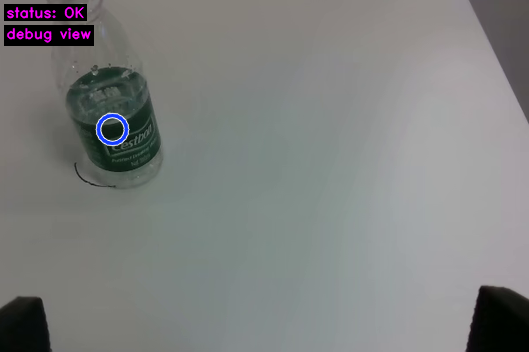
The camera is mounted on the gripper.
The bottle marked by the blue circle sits 293 mm from the gripper's fingertips.
